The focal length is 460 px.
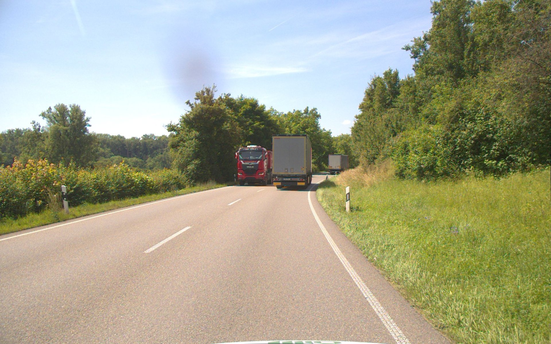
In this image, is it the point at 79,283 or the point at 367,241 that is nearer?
the point at 79,283

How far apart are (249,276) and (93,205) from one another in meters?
13.1

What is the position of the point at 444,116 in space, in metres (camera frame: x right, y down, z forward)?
(7.80, -2.37, 22.05)

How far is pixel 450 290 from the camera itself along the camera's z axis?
542 cm

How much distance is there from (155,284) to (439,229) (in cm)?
619

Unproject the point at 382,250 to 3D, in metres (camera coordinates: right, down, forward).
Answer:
(1.83, 1.39, 8.25)

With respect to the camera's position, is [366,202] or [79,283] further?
[366,202]

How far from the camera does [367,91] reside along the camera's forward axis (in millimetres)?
72781

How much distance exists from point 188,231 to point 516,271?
7.67 m

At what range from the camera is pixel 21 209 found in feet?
50.9

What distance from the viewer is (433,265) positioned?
6.72 metres

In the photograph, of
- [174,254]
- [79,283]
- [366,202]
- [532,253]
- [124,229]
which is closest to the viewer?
[79,283]

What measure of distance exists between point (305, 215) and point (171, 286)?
995cm

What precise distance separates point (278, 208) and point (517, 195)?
8.70 meters

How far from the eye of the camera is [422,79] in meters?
41.1

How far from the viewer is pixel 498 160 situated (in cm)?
2015

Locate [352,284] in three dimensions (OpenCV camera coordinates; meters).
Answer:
(0.97, 1.47, 6.19)

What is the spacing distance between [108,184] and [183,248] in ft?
53.5

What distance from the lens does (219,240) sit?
1004cm

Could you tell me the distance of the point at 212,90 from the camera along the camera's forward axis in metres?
45.9

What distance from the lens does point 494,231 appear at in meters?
8.66

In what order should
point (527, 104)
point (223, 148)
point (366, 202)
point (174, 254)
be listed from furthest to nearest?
point (223, 148), point (527, 104), point (366, 202), point (174, 254)

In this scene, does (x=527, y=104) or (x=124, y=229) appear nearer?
(x=124, y=229)
